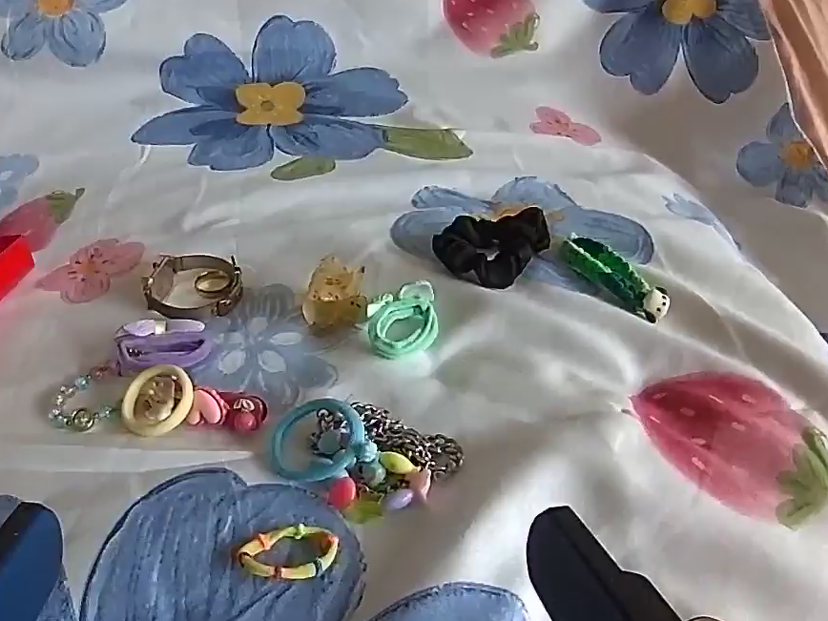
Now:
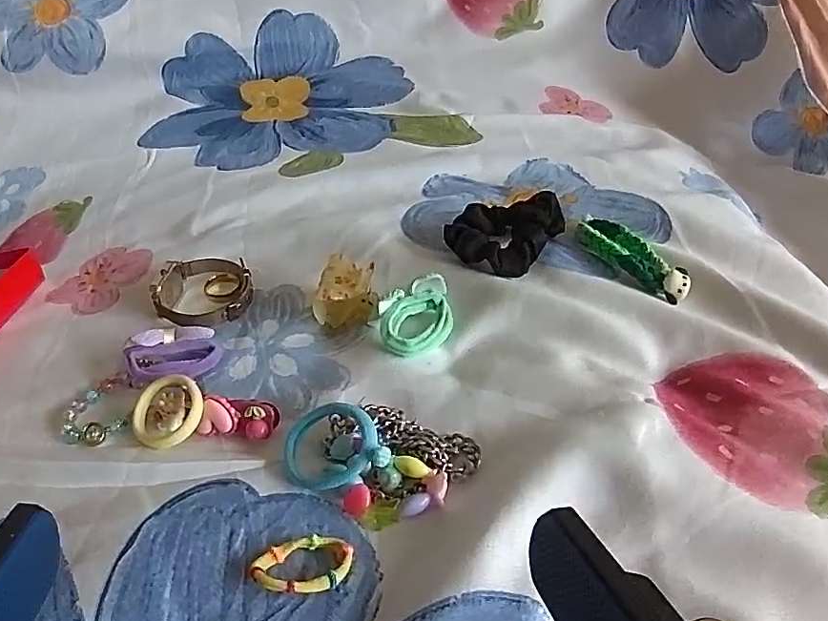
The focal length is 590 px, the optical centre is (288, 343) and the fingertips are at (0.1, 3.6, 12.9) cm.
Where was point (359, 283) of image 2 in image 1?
[349, 285]
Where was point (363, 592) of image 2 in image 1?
[348, 581]
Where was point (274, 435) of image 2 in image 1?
[262, 427]
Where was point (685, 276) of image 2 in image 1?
[665, 295]
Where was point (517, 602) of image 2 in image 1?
[497, 595]
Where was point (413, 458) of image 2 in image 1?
[398, 454]
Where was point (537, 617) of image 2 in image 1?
[515, 610]
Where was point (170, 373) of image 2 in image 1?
[160, 363]
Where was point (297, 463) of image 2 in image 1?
[284, 455]
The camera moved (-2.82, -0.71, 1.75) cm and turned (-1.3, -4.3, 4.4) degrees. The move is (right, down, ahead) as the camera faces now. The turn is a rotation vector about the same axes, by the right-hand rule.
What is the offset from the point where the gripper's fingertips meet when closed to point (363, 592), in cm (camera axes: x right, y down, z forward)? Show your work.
Same point in image 1: (348, 581)
Lens distortion: too large to triangulate
Depth: about 17.8 cm
Right of the camera: about 2.4 cm
Down from the camera: about 8.1 cm
Offset = (right, down, depth) - fingertips = (2.4, 8.1, 17.8) - (0.1, 3.6, 12.9) = (2.3, 4.5, 4.9) cm
Is that point where the fingertips would close? no
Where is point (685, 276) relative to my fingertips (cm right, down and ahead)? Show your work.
Same point in image 1: (665, 295)
Lens distortion: too large to triangulate
Depth: about 26.6 cm
Right of the camera: about 21.5 cm
Down from the camera: about -3.6 cm
Offset = (right, down, depth) - fingertips = (21.5, -3.6, 26.6) - (0.1, 3.6, 12.9) = (21.4, -7.2, 13.7) cm
Is that point where the fingertips would close? no
